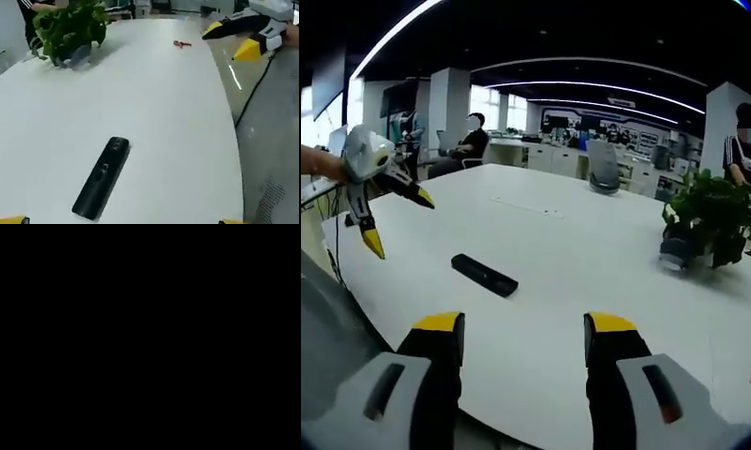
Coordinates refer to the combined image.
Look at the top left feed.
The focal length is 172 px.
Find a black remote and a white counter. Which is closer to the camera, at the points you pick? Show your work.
Black remote: pixel (101, 188), depth ≈ 24.5 cm
White counter: pixel (165, 114), depth ≈ 36.0 cm
Compare the depths: 24.5 < 36.0
Closer: black remote
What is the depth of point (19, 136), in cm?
37.4
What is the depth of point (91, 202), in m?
0.230
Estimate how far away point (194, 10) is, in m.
4.141
